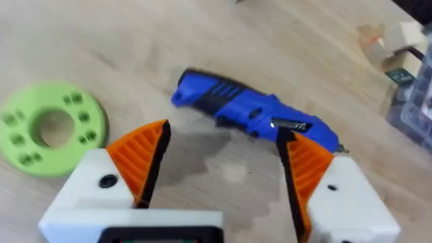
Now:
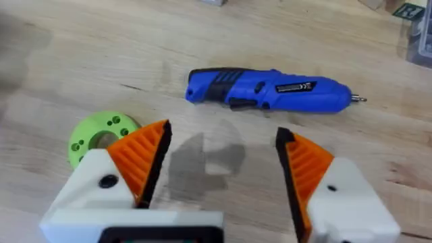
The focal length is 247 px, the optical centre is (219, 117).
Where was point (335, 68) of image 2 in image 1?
[326, 109]
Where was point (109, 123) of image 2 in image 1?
[65, 100]
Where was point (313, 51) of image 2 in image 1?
[311, 85]
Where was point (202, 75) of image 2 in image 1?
[197, 80]
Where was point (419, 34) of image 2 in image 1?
[404, 100]
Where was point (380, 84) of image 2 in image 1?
[359, 136]
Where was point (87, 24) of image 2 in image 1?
out of view
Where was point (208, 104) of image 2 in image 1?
[193, 110]
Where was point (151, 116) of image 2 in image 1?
[124, 105]
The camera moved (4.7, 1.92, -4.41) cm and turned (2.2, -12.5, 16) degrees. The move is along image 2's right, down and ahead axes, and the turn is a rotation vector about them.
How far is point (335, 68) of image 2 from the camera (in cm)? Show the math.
Same point in image 1: (326, 109)
Lens distortion: small
With the camera's turn undone = (326, 109) rotated by (-2.2, 12.5, -16) degrees = (391, 77)
Parallax in x = 391 − 335 = 56 px
Pixels from centre = 391 − 219 = 172 px
Depth = (focal length × move right − pixels from centre × move ahead) / parallax = (247 × 4.7 − 172 × (-4.41)) / 56 = (1160.9 − (-758.52)) / 56 = 1919.42 / 56 = 34.3 cm
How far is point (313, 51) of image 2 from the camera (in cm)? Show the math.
Same point in image 1: (311, 85)
Lens distortion: small
With the camera's turn undone = (311, 85) rotated by (-2.2, 12.5, -16) degrees = (364, 57)
Parallax in x = 364 − 313 = 51 px
Pixels from centre = 364 − 219 = 145 px
Depth = (focal length × move right − pixels from centre × move ahead) / parallax = (247 × 4.7 − 145 × (-4.41)) / 51 = (1160.9 − (-639.45)) / 51 = 1800.35 / 51 = 35.3 cm
